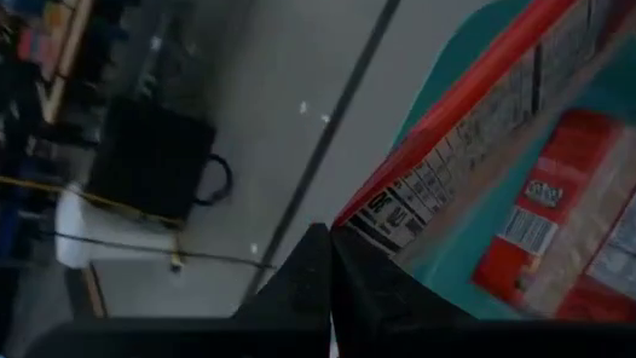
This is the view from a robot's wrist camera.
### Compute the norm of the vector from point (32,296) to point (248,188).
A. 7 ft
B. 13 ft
B. 13 ft

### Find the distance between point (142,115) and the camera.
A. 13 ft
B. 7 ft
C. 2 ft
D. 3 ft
B. 7 ft

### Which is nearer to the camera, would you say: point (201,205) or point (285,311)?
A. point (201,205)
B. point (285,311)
B. point (285,311)

